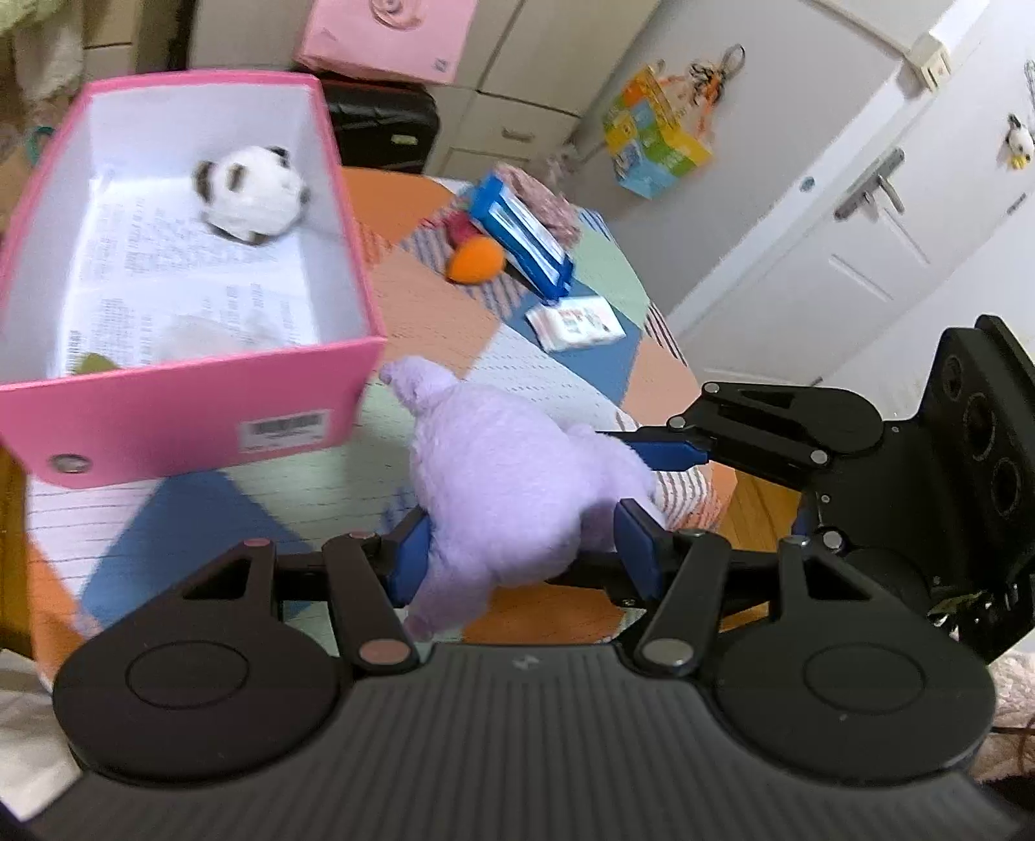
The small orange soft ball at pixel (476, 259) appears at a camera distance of 15.3 inches.
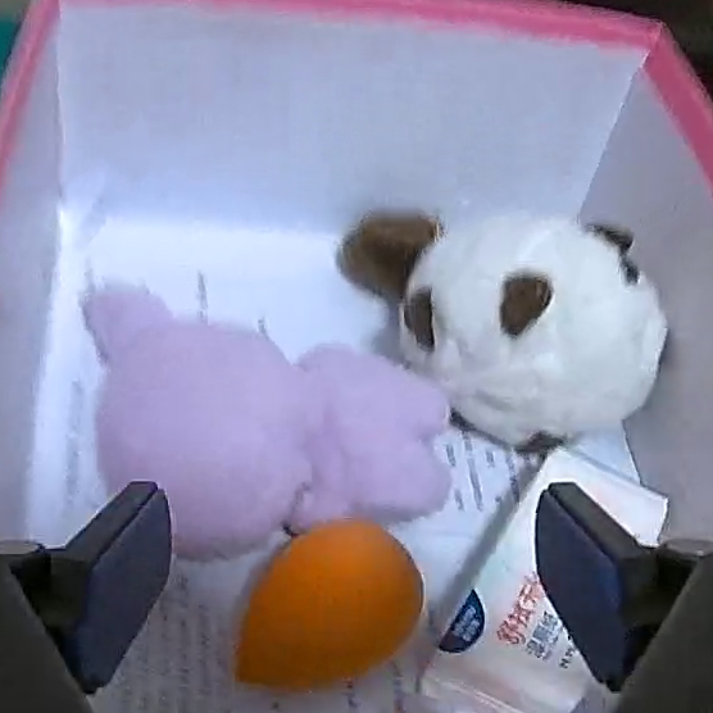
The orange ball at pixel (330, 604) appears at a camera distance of 8.9 inches.
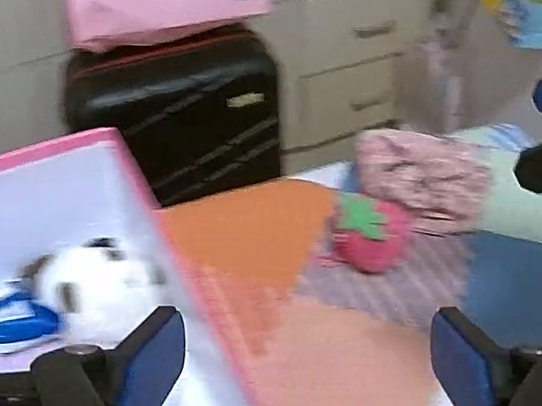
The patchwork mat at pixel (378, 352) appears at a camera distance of 15.4 inches.
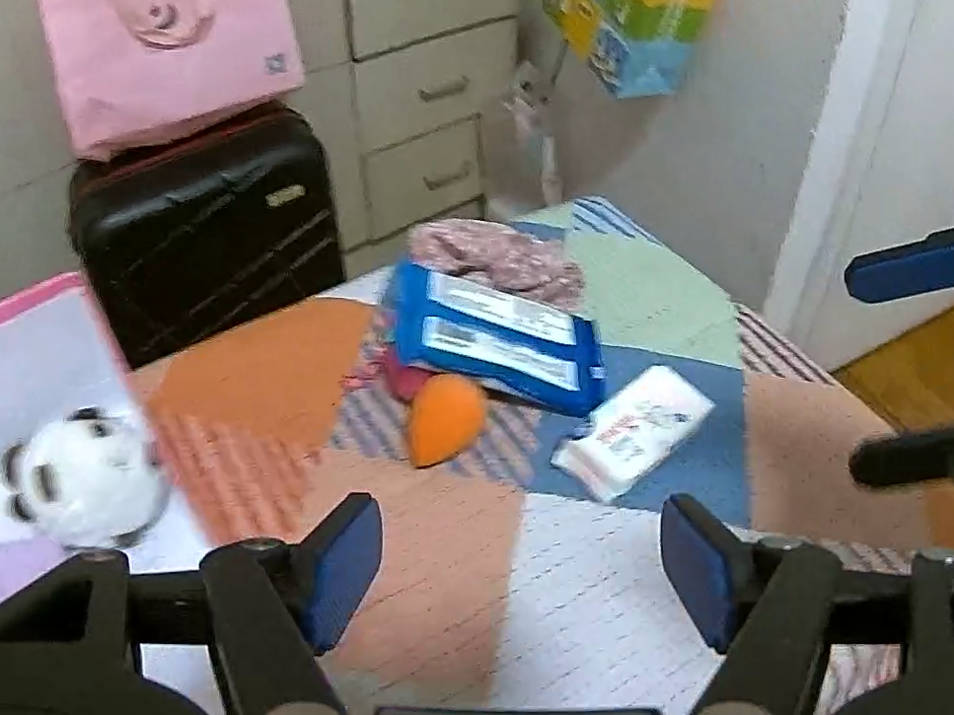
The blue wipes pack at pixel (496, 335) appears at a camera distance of 16.4 inches.
